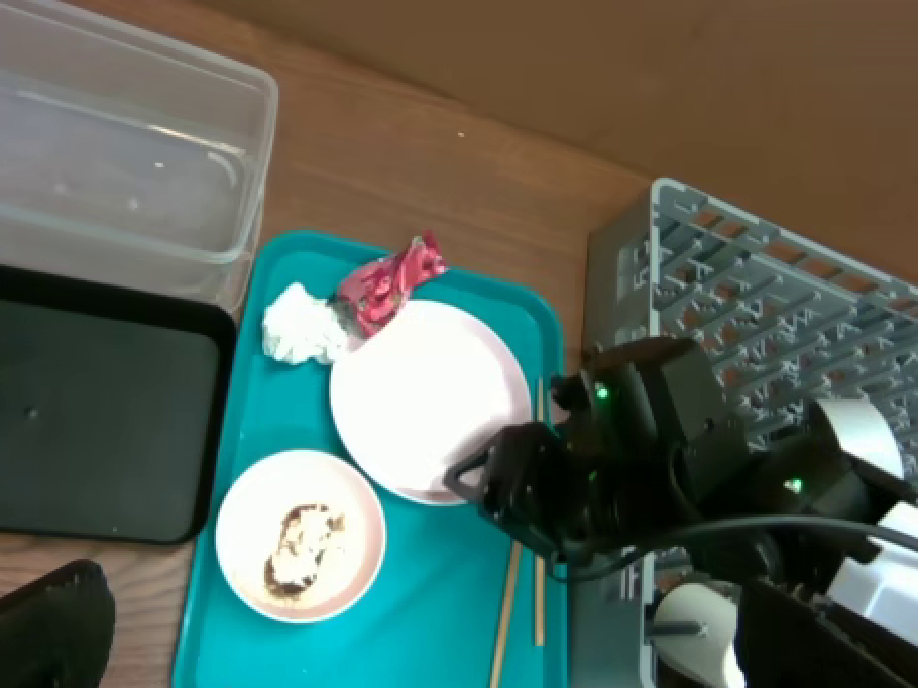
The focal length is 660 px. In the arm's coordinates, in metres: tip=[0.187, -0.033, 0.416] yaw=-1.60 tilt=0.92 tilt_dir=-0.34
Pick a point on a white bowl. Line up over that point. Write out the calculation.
White bowl: at (297, 477)
Spot straight below the gripper: (198, 632)
Error right in the picture: about 0.054 m
Error up in the picture: about 0.109 m
Picture right, in the arm's axes = (cos(yaw), sin(yaw)) = (cos(-1.60), sin(-1.60)) = (-0.029, -1.000)
Picture up, in the arm's axes = (-sin(yaw), cos(yaw)) = (1.000, -0.029)
Move = error right * picture right + error up * picture up = 0.054 * (-0.029, -1.000) + 0.109 * (1.000, -0.029) = (0.107, -0.057) m
New position = tip + move = (0.187, -0.033) + (0.107, -0.057) = (0.294, -0.090) m
Length of the move = sqrt(0.107^2 + (-0.057)^2) = 0.121 m
Lined up before the move (within 0.02 m)? 0.121 >= 0.02, so no
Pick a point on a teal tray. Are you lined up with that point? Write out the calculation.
Teal tray: at (382, 666)
Spot straight below the gripper: (198, 632)
Error right in the picture: about 0.136 m
Error up in the picture: about -0.022 m
Picture right, in the arm's axes = (cos(yaw), sin(yaw)) = (cos(-1.60), sin(-1.60)) = (-0.029, -1.000)
Picture up, in the arm's axes = (-sin(yaw), cos(yaw)) = (1.000, -0.029)
Move = error right * picture right + error up * picture up = 0.136 * (-0.029, -1.000) + (-0.022) * (1.000, -0.029) = (-0.026, -0.135) m
New position = tip + move = (0.187, -0.033) + (-0.026, -0.135) = (0.161, -0.168) m
Length of the move = sqrt((-0.026)^2 + (-0.135)^2) = 0.137 m
Lined up (within 0.02 m)? 0.137 >= 0.02, so no
